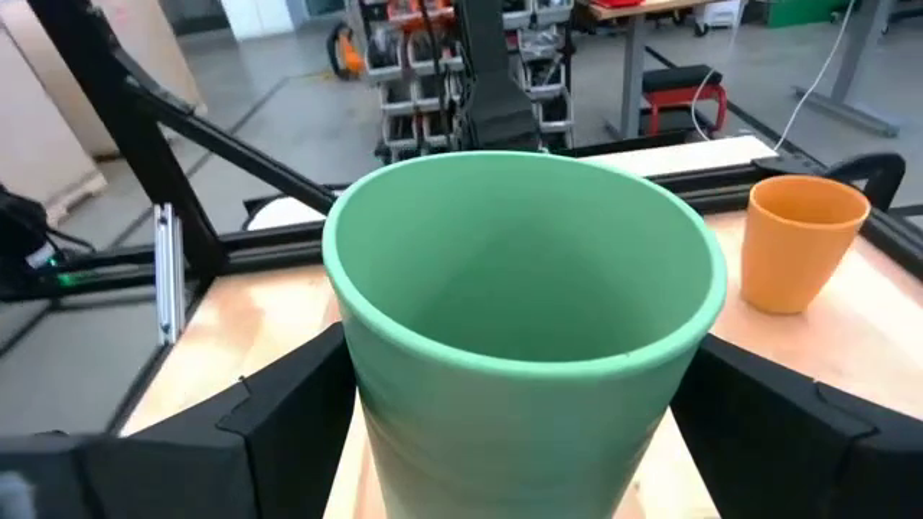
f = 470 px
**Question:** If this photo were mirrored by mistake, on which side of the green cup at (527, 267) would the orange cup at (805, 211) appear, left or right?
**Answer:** Left

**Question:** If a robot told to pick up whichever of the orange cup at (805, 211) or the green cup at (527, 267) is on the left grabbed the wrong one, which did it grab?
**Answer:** The orange cup

